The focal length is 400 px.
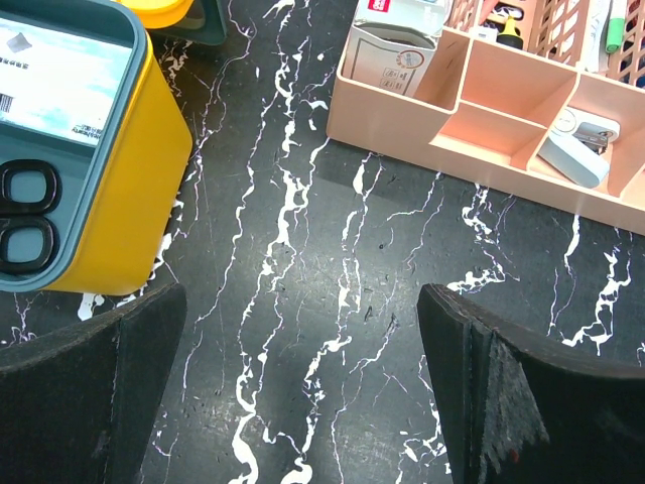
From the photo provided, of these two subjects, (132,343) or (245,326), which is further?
(245,326)

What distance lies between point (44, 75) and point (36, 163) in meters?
0.050

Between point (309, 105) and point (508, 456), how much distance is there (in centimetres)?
32.2

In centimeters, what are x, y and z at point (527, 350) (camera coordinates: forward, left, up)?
(8.1, -4.2, -2.2)

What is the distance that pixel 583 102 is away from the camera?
0.302 m

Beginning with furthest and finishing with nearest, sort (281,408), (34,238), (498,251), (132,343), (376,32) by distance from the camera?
(498,251) → (281,408) → (376,32) → (34,238) → (132,343)

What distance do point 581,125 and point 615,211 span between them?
3.09 inches

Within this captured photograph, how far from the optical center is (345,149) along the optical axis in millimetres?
346

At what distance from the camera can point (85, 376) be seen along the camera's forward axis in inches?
3.19

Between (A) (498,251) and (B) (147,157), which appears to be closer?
(B) (147,157)

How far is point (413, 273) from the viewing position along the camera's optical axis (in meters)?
0.331

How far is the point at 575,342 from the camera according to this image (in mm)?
332

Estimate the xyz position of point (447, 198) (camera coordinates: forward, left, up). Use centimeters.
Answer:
(34.6, -10.9, 4.2)

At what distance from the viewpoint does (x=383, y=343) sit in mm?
319

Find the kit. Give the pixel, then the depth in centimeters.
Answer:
(131, 182), 23.3 centimeters

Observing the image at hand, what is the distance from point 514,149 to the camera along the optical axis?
333 millimetres

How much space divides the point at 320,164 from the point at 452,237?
129mm

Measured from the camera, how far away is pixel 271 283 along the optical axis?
320 millimetres
